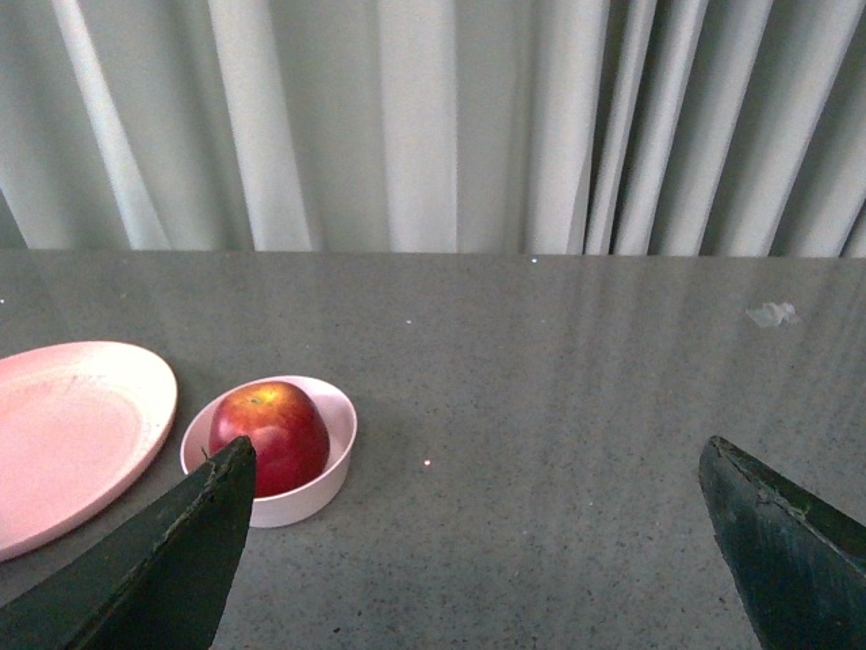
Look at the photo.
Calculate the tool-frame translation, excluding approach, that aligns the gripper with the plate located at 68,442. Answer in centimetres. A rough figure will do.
To center the plate located at 68,442 on the tool axis, the gripper moves 30 centimetres left and 22 centimetres down.
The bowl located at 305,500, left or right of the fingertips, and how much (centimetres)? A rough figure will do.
With respect to the gripper tips, the lateral displacement of the bowl located at 305,500 is 9 centimetres left.
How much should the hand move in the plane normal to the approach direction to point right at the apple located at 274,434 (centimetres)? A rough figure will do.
Aligning the claw with the apple located at 274,434 in the gripper's own frame takes 11 centimetres left and 16 centimetres down.
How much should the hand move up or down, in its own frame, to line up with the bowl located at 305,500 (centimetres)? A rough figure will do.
For the arm to point straight at the bowl located at 305,500, its up/down shift in the gripper's own frame is 20 centimetres down.
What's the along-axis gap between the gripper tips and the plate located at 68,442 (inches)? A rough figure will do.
The forward offset of the plate located at 68,442 from the gripper's fingertips along the approach axis is 10 inches.
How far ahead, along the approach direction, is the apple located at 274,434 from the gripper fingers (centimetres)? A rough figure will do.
The forward offset of the apple located at 274,434 from the gripper's fingertips along the approach axis is 19 centimetres.
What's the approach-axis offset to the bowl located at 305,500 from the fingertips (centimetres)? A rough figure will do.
Ignoring sideways offset, the bowl located at 305,500 is ahead of the fingertips along the approach axis by 17 centimetres.
